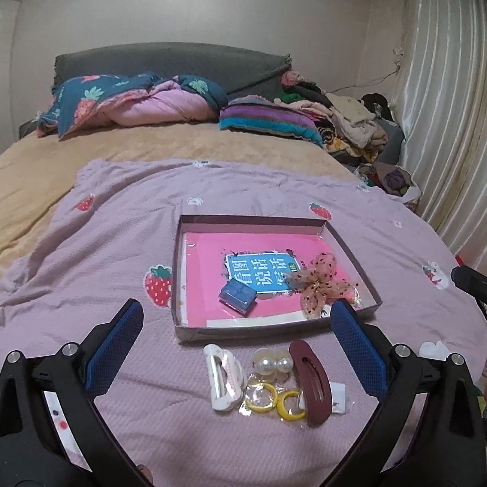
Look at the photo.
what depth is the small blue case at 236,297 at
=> Around 0.30m
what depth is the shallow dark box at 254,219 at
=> Around 0.44m
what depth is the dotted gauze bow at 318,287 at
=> Around 0.33m
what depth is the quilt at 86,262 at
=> Around 0.31m
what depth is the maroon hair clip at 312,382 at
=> Around 0.20m
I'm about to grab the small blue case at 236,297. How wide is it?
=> Around 0.05m
